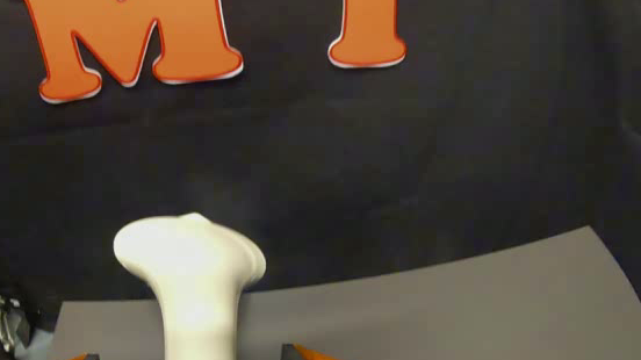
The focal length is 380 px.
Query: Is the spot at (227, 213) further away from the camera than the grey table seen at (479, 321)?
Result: yes
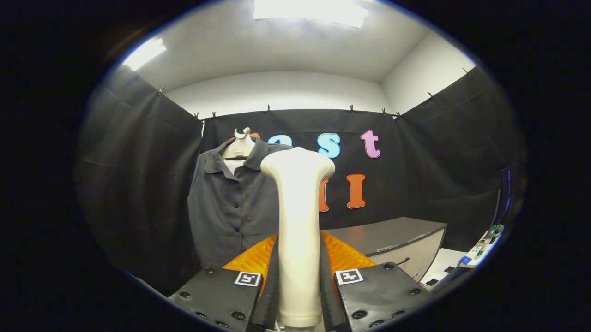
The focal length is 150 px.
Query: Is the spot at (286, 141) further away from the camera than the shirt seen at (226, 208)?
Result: yes
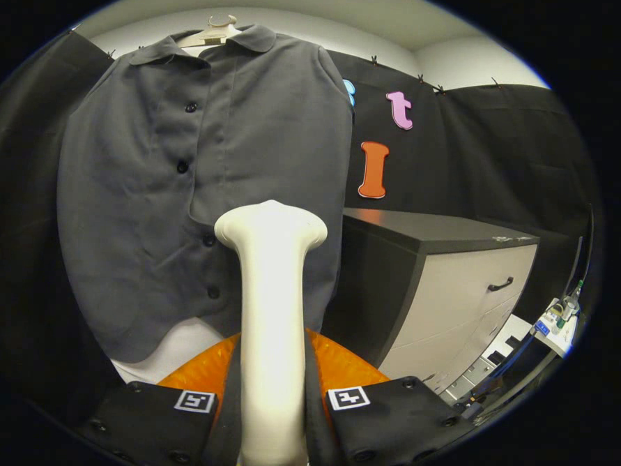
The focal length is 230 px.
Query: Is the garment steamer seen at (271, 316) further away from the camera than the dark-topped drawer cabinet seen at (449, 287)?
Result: no
